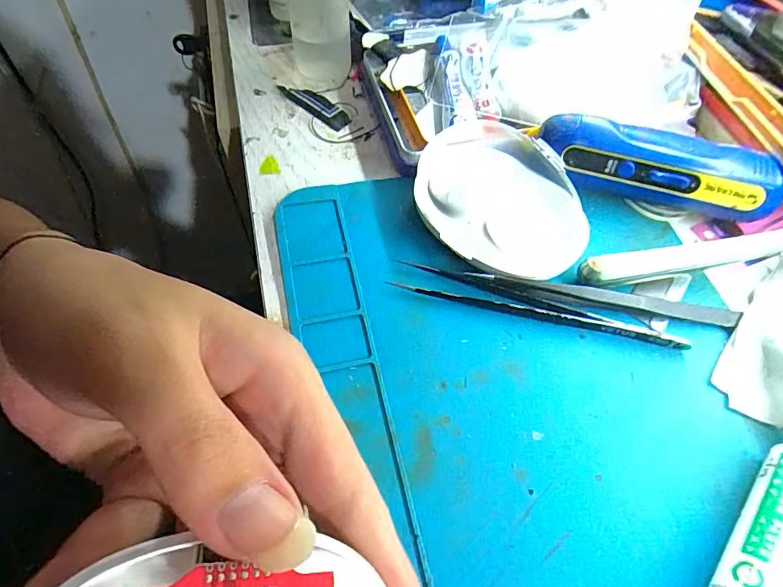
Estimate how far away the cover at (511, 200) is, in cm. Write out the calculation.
Edges: (413, 200), (580, 200)
Physical size parallel to the image plane ≈ 8.1 cm
Apparent size = 580 - 413 = 167 px
Focal length ≈ 470 px
Distance = focal length * physical size / apparent size = 470 * 8.1 / 167 = 22.8 cm
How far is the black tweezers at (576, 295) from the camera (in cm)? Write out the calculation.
Edges: (399, 262), (738, 320)
Physical size parallel to the image plane ≈ 15.2 cm
Apparent size = sqrt((738 - 399)^2 + (320 - 262)^2) = 344 px
Distance = focal length * physical size / apparent size = 470 * 15.2 / 344 = 20.8 cm
